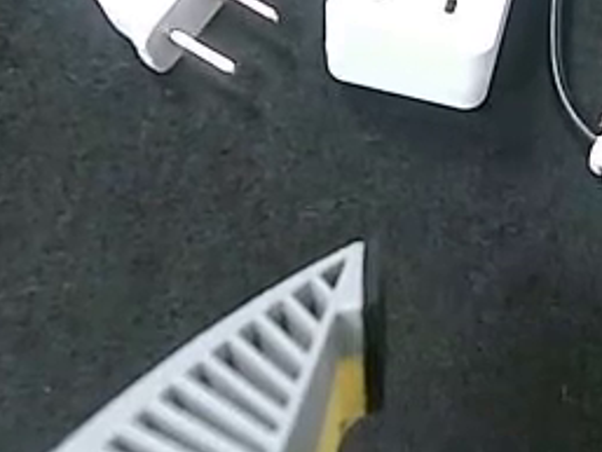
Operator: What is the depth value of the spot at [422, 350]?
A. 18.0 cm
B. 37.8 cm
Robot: A. 18.0 cm
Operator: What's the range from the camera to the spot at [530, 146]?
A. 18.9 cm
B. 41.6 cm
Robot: A. 18.9 cm
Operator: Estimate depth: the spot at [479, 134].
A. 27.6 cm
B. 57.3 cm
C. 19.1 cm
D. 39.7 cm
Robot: C. 19.1 cm
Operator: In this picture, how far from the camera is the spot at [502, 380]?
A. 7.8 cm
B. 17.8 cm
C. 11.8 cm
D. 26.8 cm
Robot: B. 17.8 cm
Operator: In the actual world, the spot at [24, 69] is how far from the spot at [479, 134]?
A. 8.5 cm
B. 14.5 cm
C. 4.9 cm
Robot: A. 8.5 cm
